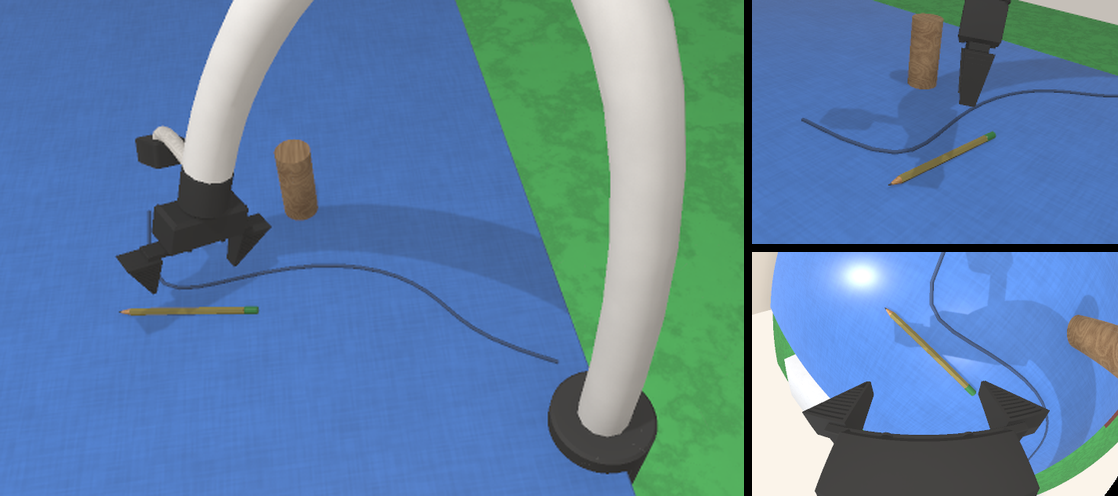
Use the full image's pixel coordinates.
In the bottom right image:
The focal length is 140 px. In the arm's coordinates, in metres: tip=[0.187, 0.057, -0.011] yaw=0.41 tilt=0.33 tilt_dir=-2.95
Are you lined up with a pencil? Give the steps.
Pencil: at (931, 353)
Spot straight below the gripper: (941, 362)
Gap right in the image ≈ -0.010 m
Gap up in the image ≈ 0.009 m
Image right, in the arm's axes = (cos(yaw), sin(yaw)) = (cos(0.41), sin(0.41)) = (0.917, 0.399)
Image up, in the arm's axes = (-sin(yaw), cos(yaw)) = (-0.399, 0.917)
Move = gap right × image right + gap up × image up = -0.010 × (0.917, 0.399) + 0.009 × (-0.399, 0.917) = (-0.013, 0.004) m
New position = tip + move = (0.187, 0.057) + (-0.013, 0.004) = (0.174, 0.061) m
Length of the move = √((-0.013)² + 0.004²) = 0.014 m
Lined up (within 0.02 m)? 0.014 < 0.02, so yes
